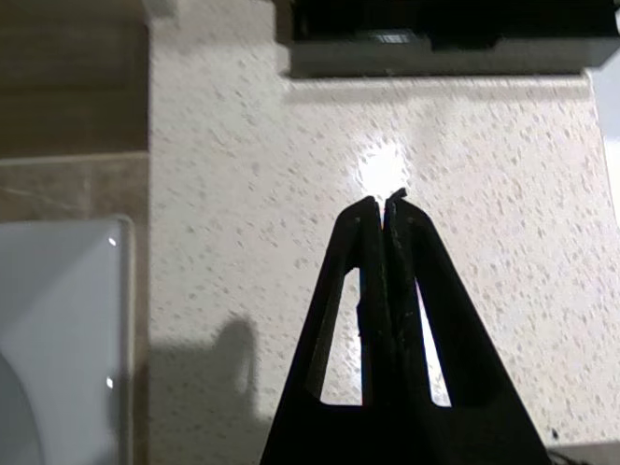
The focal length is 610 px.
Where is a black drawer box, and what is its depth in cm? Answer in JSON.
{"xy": [419, 29], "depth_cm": 38.2}
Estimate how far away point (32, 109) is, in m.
0.556
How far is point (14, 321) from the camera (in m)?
0.609
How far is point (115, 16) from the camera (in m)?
0.421
